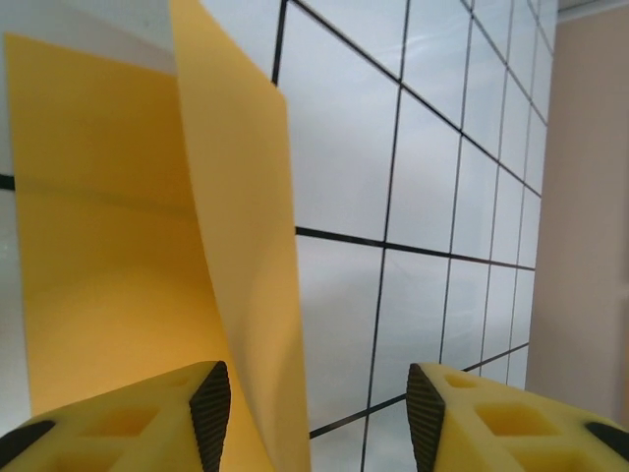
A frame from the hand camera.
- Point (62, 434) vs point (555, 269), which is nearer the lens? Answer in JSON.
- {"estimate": "point (62, 434)"}
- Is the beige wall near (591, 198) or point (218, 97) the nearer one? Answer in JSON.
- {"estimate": "point (218, 97)"}
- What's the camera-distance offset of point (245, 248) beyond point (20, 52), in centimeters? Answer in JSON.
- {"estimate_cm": 5.2}
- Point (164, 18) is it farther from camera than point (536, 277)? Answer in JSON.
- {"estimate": false}
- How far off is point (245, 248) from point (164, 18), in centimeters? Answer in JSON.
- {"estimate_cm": 8.3}
